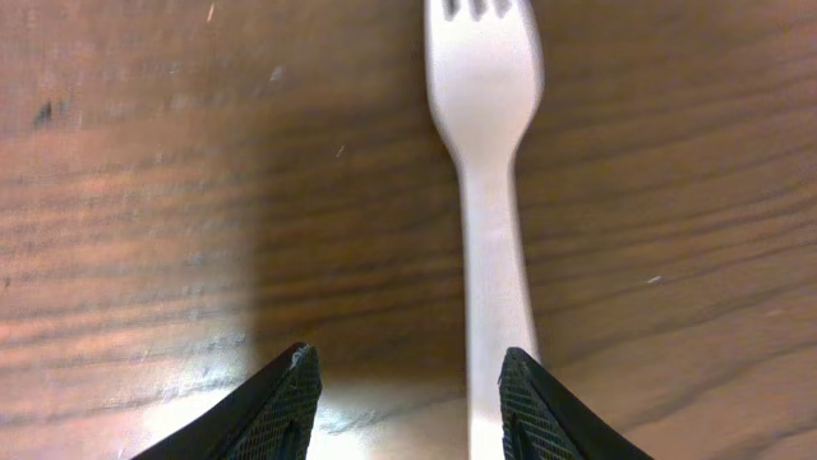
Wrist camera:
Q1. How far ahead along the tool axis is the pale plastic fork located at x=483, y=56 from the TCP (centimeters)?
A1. Roughly 3.6 centimeters ahead of the tips.

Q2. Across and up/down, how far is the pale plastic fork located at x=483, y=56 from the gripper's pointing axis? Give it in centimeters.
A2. The gripper should go 1.9 centimeters right and 6.7 centimeters up.

